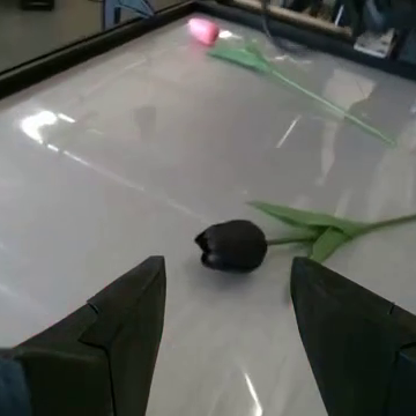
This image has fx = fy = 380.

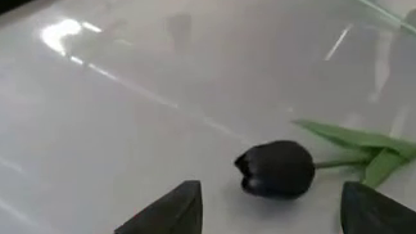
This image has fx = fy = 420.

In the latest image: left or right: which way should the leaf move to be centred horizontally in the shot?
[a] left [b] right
[a] left

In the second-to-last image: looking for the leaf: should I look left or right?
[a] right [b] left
[a] right

